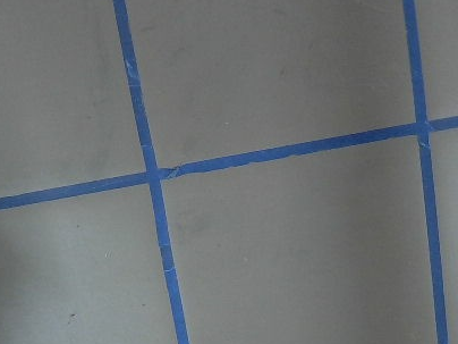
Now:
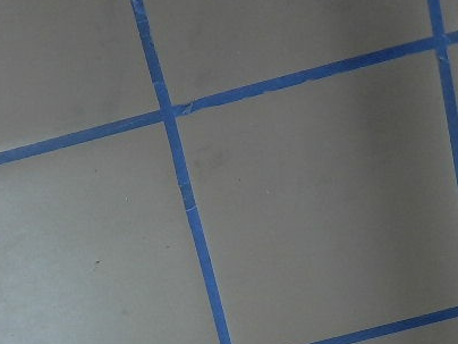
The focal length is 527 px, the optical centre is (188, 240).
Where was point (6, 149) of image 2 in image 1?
out of view
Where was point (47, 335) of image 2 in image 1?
out of view
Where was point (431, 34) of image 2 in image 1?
[414, 120]
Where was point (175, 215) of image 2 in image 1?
[153, 274]
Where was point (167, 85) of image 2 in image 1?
[155, 149]
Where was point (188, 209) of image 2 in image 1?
[167, 270]
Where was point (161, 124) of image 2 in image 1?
[146, 185]
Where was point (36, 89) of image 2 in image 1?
[25, 142]
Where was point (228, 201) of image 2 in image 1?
[206, 265]
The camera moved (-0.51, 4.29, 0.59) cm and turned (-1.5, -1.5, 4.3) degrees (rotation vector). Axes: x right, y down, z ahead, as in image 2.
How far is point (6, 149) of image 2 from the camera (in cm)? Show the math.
In image 1: out of view, so can't triangulate
Depth by eye ~ 45.7 cm
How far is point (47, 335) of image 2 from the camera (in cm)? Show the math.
In image 1: out of view, so can't triangulate
Depth by eye ~ 48.8 cm
